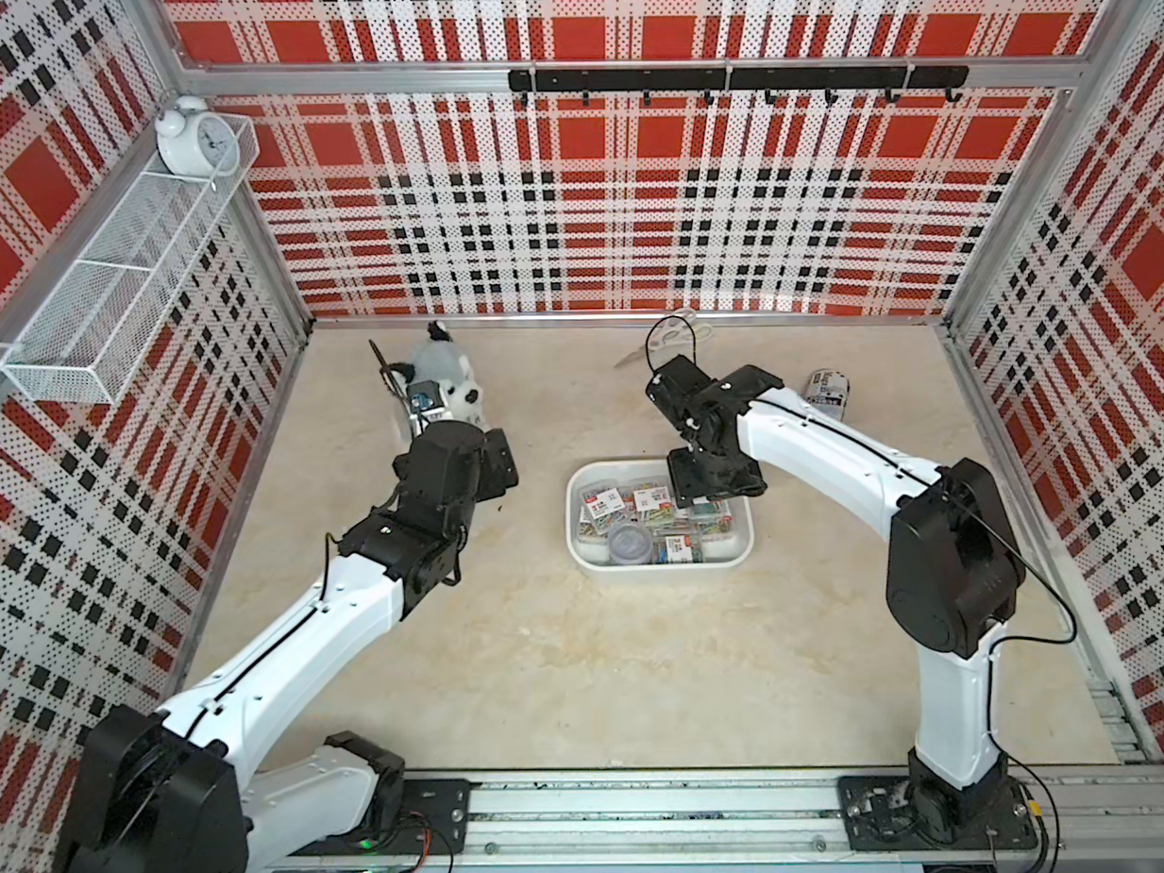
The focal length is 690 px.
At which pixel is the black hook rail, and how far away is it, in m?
(704, 80), 0.904 m
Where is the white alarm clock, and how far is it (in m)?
(192, 142), 0.811 m
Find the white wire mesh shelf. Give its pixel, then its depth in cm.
(88, 344), 69.5 cm
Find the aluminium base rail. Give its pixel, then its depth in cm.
(659, 848), 74.1 cm
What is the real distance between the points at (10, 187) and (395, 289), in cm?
61.0
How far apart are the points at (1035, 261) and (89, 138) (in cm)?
127.9
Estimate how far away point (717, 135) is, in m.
1.015
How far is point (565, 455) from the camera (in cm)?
106.0
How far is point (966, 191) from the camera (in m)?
1.081
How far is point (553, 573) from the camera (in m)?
0.938
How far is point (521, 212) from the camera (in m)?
1.127
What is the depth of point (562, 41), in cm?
89.6
